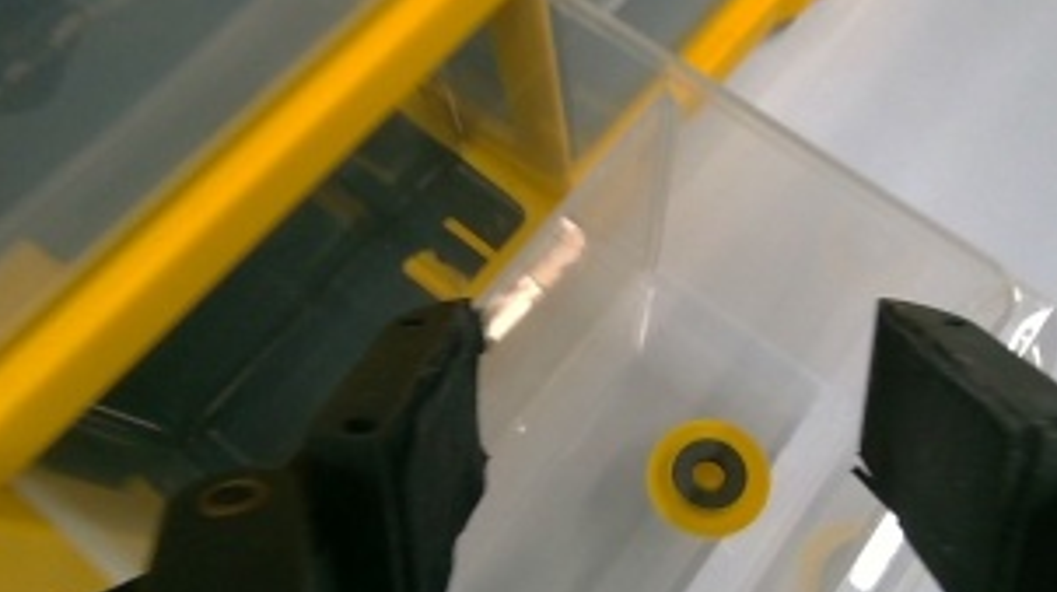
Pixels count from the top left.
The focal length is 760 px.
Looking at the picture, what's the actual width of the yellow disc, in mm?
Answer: 31
